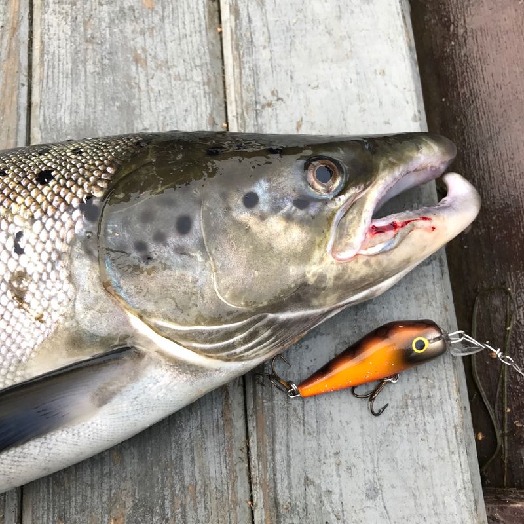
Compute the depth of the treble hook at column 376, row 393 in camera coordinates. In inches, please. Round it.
Estimated at 15 inches.
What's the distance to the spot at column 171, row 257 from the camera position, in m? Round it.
The camera is 0.33 metres from the spot at column 171, row 257.
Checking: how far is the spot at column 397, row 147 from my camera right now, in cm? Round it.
Roughly 34 centimetres from the viewpoint.
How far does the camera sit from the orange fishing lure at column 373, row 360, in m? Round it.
Around 0.37 metres.
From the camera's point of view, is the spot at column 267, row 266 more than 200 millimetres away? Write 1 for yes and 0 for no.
1
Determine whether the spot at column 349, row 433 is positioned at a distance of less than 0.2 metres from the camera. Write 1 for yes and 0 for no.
0
